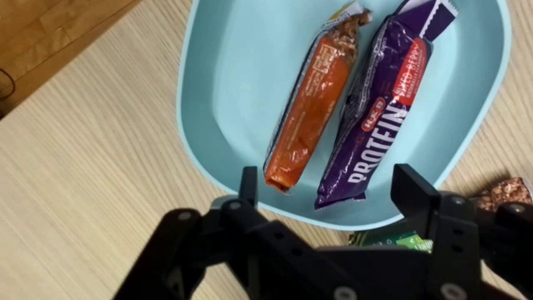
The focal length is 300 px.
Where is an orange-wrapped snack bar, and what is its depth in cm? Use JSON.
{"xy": [310, 112], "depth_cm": 17.9}
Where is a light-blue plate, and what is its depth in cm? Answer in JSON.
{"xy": [245, 71], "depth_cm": 22.1}
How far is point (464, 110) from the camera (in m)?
0.190
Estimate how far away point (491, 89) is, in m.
0.174
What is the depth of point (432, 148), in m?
0.207
